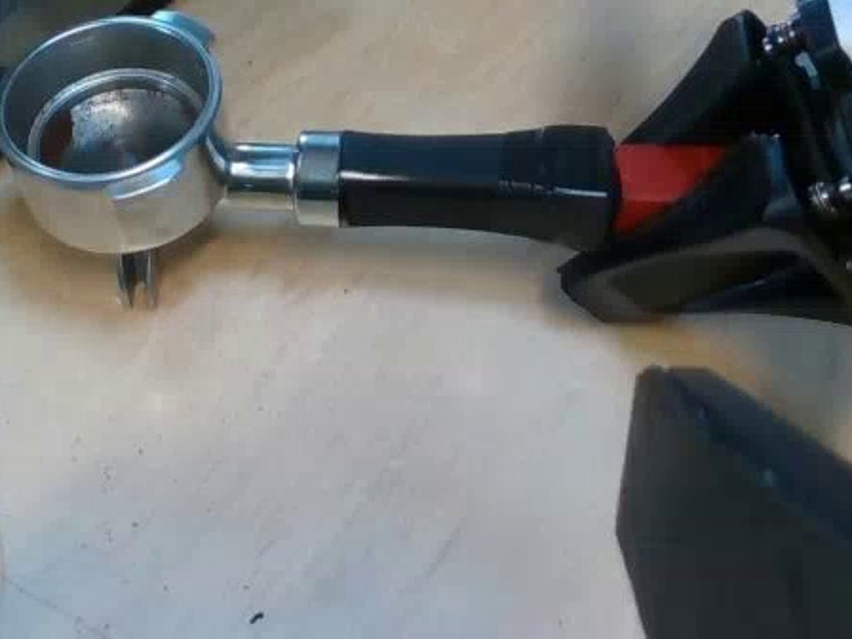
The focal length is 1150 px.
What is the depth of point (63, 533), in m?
0.290
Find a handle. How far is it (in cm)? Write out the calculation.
Location: (541, 183)
Edge pixels: (339, 188), (619, 188)
Apparent size = 619 - 339 = 280 px
Physical size ≈ 7.1 cm
Depth = focal length · physical size / apparent size = 1150 · 7.1 / 280 = 29.2 cm
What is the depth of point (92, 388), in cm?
31.6
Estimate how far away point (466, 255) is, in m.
0.342
